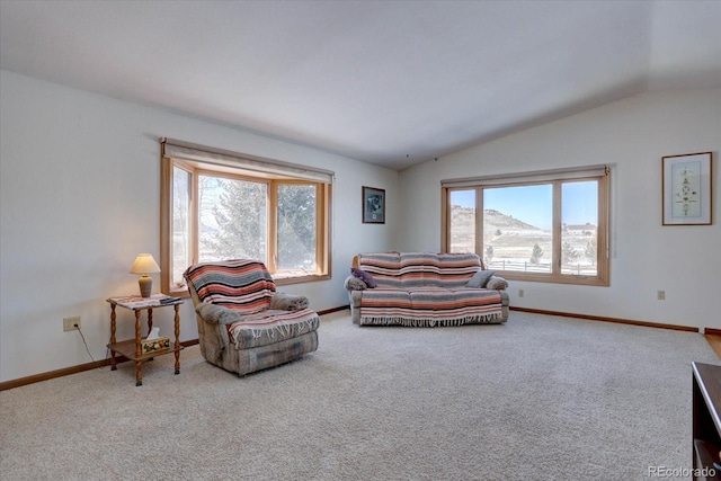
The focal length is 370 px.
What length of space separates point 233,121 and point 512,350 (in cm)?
363

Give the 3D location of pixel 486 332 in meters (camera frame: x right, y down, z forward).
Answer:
(1.44, 1.06, 4.27)

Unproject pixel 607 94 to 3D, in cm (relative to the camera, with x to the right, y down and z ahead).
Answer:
(300, -177, 452)

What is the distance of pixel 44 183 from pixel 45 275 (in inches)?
27.8

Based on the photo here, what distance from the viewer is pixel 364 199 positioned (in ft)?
19.7

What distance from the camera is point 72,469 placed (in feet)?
5.84

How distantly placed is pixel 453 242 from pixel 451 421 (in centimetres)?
430

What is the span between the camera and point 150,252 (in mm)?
3445

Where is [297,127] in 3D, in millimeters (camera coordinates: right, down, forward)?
(-714, -1287, 4262)

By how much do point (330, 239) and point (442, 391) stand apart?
3.10m

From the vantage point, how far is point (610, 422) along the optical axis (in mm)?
2221

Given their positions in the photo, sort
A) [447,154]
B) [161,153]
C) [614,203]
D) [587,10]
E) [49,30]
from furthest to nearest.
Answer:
1. [447,154]
2. [614,203]
3. [161,153]
4. [587,10]
5. [49,30]

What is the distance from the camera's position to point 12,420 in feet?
7.36

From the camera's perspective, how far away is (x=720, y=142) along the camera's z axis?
4.22 metres

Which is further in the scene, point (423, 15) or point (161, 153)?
point (161, 153)

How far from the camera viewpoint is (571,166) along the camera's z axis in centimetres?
511

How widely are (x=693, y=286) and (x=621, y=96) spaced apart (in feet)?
8.01

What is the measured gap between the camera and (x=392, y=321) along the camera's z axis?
14.9 ft

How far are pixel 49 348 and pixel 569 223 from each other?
593cm

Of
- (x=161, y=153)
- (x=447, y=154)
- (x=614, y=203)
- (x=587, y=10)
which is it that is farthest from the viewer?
(x=447, y=154)

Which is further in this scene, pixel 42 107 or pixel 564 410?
pixel 42 107

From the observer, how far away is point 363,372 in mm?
3037

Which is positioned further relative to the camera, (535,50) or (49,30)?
(535,50)
